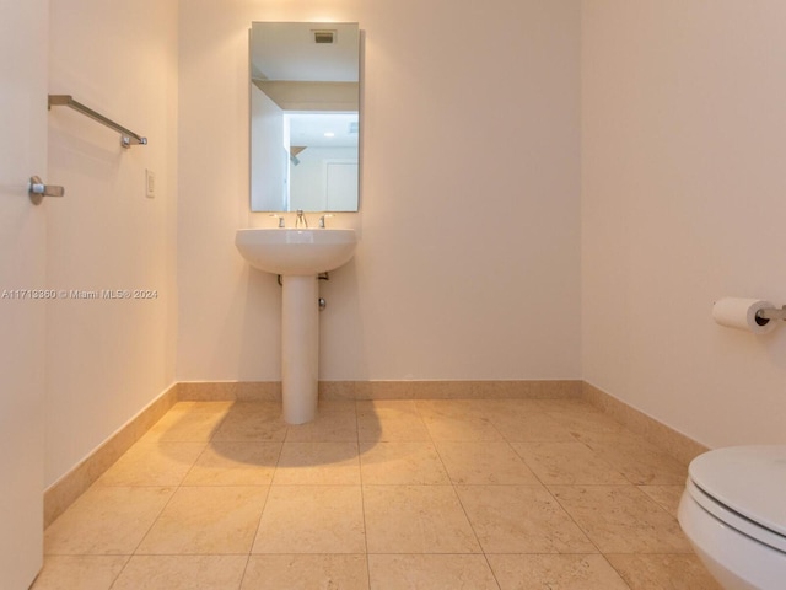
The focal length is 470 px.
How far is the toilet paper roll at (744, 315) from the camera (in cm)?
128.1
